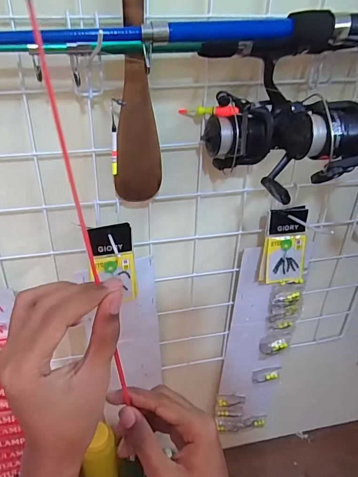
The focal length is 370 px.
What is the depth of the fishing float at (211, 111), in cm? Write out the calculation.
Opposite edges: (178, 113), (239, 110)
Real size ≈ 6.1 cm
Size in pixels = √((239 − 178)² + (113 − 110)²) = 61 px
Distance from the camera = focal length × real size / size in pixels = 370 × 6.1 / 61 = 37.0 cm
